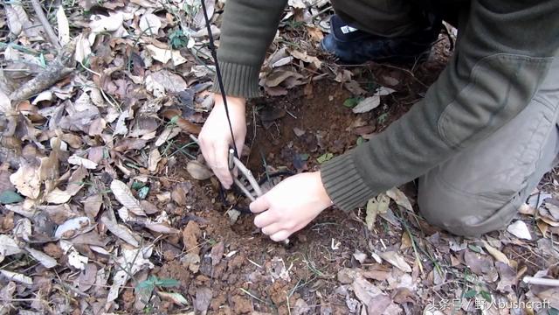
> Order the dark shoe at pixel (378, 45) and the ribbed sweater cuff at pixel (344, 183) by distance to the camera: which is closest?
ribbed sweater cuff
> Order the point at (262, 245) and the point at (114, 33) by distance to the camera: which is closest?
point at (262, 245)
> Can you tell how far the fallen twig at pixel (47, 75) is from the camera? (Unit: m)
1.41
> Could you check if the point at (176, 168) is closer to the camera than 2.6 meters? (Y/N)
Y.
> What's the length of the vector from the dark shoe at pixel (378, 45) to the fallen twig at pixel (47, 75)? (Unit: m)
0.64
